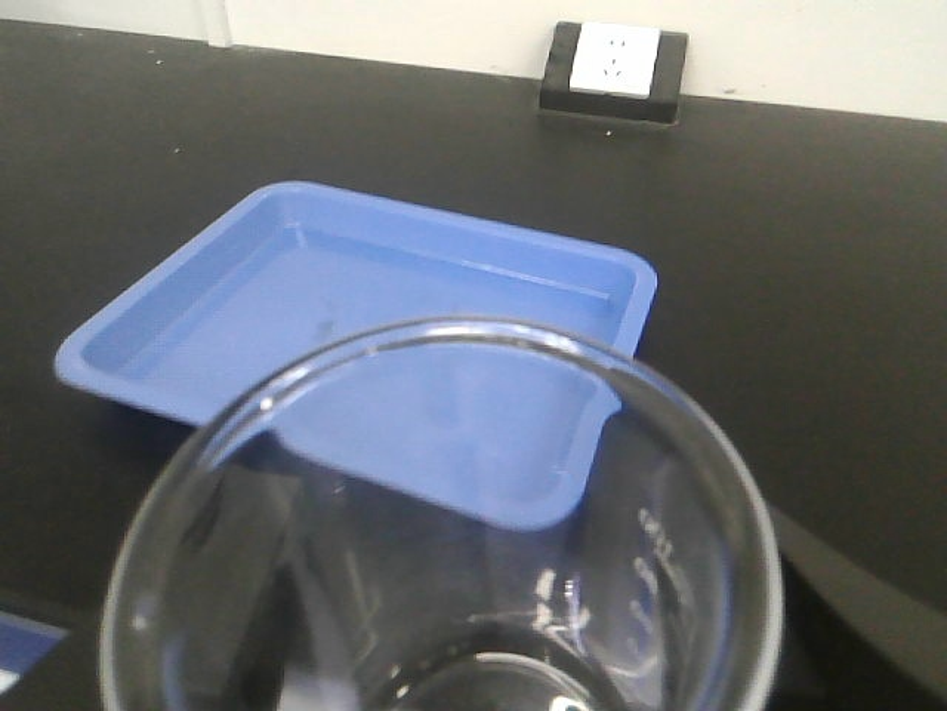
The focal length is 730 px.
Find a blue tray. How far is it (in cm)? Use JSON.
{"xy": [311, 265], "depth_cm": 57.5}
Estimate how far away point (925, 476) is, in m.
0.42
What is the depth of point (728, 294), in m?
0.56
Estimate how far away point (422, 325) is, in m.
0.11
